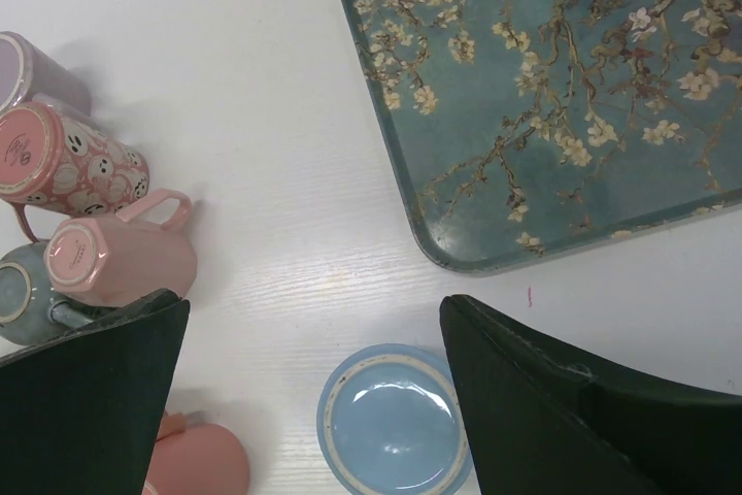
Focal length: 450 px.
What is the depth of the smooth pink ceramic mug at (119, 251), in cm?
37.6
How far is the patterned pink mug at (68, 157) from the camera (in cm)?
37.6
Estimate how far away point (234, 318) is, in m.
0.412
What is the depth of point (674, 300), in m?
0.316
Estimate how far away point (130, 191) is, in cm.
43.8
